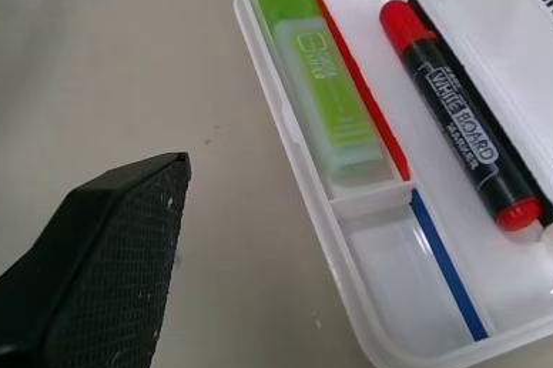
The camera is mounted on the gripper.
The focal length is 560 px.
To fit around the red marker at (492,173), the fingers should spread 1.7 centimeters.
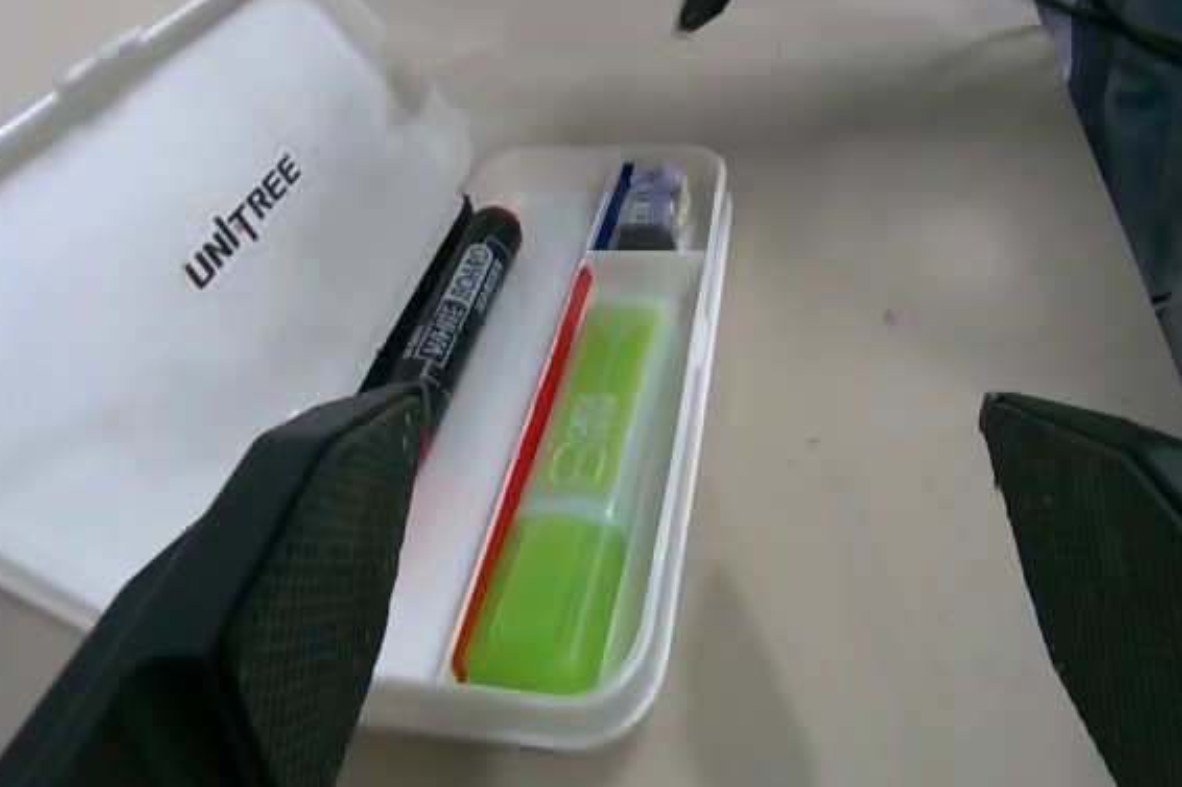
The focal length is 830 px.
To fit around the lime-green marker at (539,635), the fingers should spread 2.4 centimeters.
